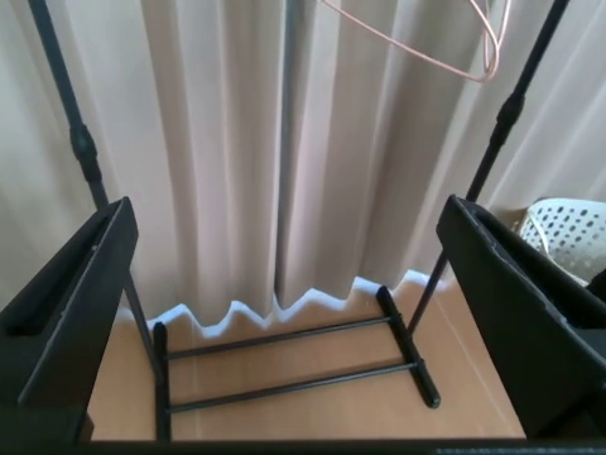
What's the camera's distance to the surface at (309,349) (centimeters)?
~131.7cm
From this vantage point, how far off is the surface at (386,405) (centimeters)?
~121.1cm
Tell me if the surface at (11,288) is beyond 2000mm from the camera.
Nope
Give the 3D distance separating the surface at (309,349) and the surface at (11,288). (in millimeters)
~904mm
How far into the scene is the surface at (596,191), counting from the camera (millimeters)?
~1386mm
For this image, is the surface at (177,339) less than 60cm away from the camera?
Nope
